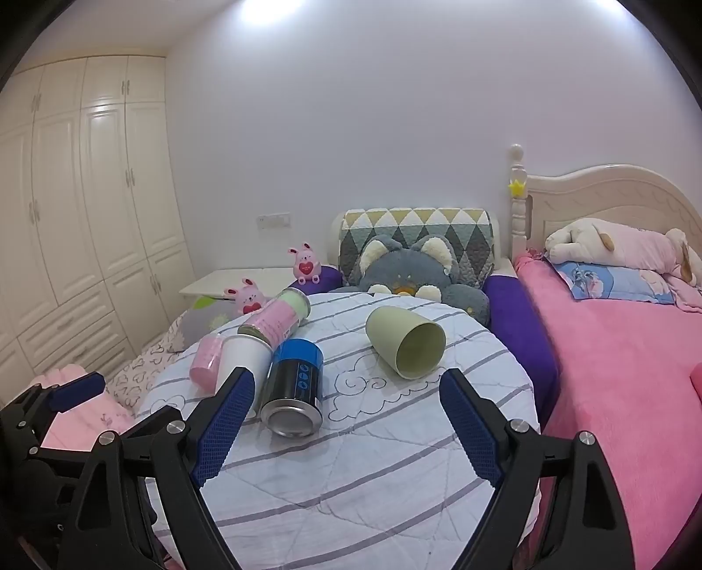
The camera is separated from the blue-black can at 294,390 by 258 mm.
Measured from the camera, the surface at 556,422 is 437 mm away.
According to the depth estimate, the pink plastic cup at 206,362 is 331 mm from the camera.
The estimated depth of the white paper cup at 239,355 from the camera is 305 mm.
